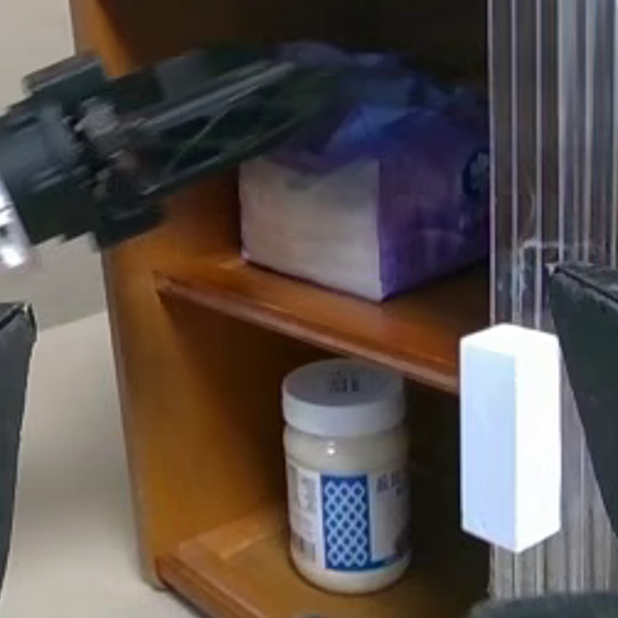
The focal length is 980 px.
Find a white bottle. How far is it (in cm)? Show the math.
Pixel: (345, 437)
Edges: (289, 477), (408, 475)
Apparent size = sqrt((408 - 289)^2 + (477 - 475)^2) = 119 px
True size: about 5.0 cm
Distance from the camera = focal length * true size / apparent size = 980 * 5.0 / 119 = 41.2 cm
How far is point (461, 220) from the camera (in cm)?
38.2
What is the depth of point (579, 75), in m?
0.26
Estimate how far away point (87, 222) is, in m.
0.32
